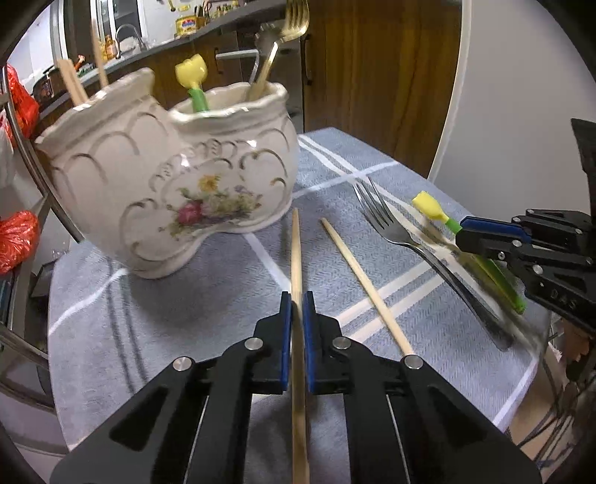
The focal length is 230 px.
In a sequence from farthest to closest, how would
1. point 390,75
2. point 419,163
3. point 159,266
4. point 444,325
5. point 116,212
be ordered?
point 419,163
point 390,75
point 159,266
point 444,325
point 116,212

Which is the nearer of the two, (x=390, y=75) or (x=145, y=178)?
(x=145, y=178)

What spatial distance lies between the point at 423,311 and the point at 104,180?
7.80 inches

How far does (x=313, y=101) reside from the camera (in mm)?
519

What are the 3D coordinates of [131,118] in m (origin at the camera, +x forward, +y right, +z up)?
(0.079, -0.081, 0.062)

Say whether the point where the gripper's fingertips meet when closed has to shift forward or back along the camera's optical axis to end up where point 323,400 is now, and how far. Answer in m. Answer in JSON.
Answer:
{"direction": "back", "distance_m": 0.030}

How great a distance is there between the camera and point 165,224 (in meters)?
0.12

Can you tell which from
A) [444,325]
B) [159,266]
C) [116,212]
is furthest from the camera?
[159,266]

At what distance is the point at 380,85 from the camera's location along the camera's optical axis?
13.57 inches

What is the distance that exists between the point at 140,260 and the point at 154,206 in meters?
0.04

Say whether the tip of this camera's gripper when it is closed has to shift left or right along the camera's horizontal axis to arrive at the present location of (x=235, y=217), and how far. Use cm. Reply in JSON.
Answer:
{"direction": "left", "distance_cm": 4.1}

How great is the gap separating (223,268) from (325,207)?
96 mm

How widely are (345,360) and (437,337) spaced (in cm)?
8.7

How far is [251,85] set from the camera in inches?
5.56

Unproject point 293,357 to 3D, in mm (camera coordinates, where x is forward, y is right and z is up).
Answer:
(107, -1, -57)

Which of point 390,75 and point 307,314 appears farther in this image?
point 390,75

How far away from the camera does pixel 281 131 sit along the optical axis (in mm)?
129

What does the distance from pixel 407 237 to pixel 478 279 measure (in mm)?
71

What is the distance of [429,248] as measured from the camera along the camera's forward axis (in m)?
0.16

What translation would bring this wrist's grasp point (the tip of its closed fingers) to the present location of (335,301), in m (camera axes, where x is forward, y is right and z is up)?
(0.007, 0.025, -0.001)

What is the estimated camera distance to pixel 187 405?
5.1 cm

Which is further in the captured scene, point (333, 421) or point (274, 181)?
point (274, 181)

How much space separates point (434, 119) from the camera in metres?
0.30

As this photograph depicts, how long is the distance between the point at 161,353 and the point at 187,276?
0.06 metres

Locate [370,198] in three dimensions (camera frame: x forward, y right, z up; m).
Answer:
(0.196, 0.068, 0.041)

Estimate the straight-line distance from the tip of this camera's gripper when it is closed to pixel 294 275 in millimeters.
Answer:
18

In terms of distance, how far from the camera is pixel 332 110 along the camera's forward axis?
1.604 ft
